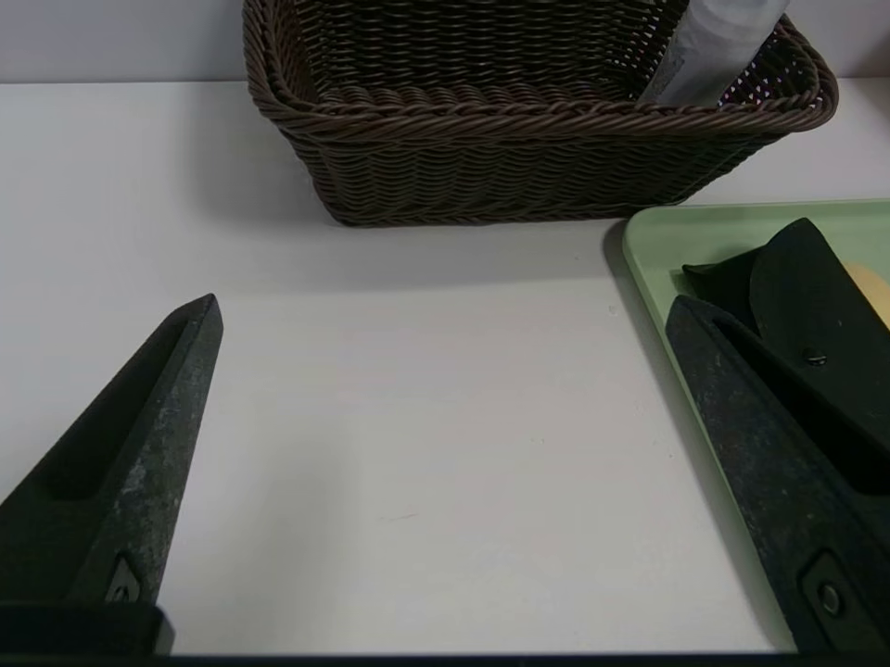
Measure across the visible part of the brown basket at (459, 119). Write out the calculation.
Real span: about 27.5 cm
Edge pixels: (262, 113), (832, 113)
Span in pixels = 832 - 262 = 570 px
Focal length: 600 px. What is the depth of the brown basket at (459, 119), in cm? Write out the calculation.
Distance from the camera = focal length * real span / span in pixels = 600 * 27.5 / 570 = 28.9 cm
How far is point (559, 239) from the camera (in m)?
0.364
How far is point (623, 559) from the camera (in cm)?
25.4
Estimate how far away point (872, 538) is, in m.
0.066
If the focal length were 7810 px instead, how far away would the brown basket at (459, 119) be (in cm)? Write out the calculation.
Distance from the camera = focal length * real span / span in pixels = 7810 * 27.5 / 570 = 376.8 cm
